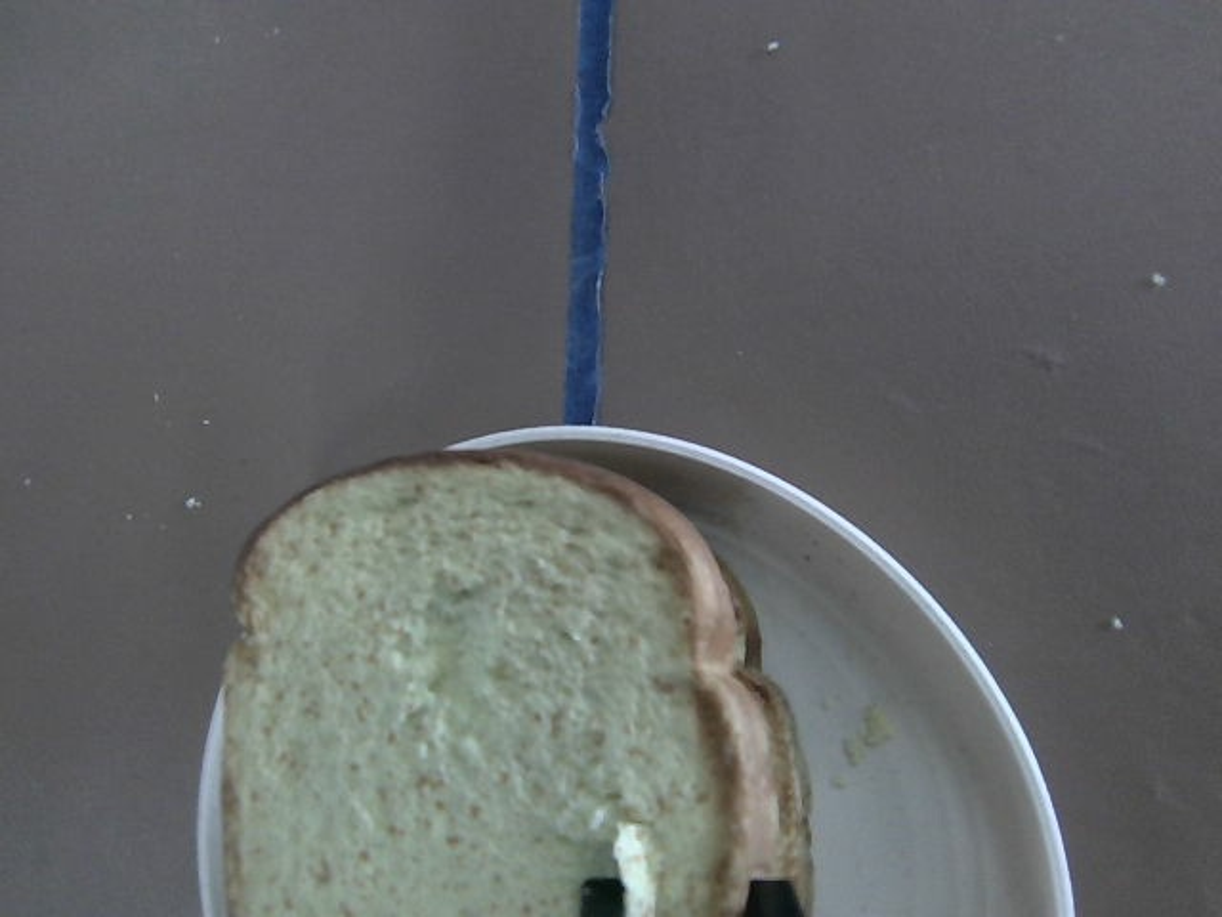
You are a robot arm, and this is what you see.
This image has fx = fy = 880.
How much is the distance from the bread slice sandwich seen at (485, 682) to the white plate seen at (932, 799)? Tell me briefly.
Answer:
The distance is about 0.106 m.
